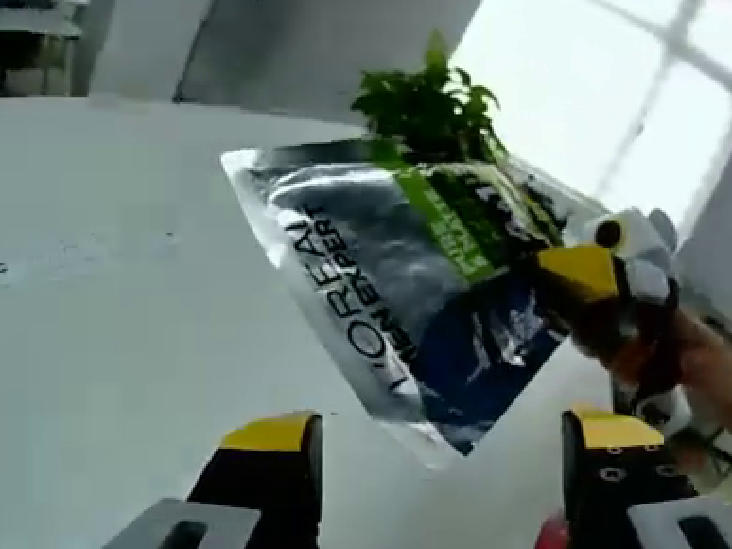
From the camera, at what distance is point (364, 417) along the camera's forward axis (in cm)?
33.9

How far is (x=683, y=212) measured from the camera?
5.456ft

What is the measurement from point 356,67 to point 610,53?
5.039 ft

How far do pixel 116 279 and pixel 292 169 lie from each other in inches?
11.84

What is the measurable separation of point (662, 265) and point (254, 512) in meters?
0.28

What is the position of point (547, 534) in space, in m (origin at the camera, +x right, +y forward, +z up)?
(0.077, 0.143, -0.123)

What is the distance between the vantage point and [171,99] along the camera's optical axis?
8.044 ft

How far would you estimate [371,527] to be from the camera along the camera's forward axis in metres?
0.24

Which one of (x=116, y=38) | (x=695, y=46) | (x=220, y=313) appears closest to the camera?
(x=220, y=313)

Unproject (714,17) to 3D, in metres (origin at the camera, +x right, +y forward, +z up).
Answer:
(1.939, 1.271, 1.471)

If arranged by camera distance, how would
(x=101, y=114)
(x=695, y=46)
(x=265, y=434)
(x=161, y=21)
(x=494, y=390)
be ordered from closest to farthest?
(x=265, y=434) → (x=494, y=390) → (x=101, y=114) → (x=695, y=46) → (x=161, y=21)

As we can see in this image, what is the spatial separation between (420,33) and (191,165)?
1.99 meters

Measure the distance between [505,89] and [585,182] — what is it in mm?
690

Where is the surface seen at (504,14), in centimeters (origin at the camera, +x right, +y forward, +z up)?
(75.0, 186.3, 150.5)

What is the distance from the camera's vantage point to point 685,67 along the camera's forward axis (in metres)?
1.46

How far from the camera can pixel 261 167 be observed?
0.14m

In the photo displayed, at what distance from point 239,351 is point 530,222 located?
0.894ft

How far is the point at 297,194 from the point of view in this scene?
0.466 ft

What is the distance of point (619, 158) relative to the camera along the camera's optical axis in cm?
178.2

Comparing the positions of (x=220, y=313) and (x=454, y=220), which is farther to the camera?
(x=220, y=313)

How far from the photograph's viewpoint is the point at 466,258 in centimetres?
15.1

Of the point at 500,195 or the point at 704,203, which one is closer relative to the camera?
the point at 500,195

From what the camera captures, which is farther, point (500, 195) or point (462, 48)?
point (462, 48)
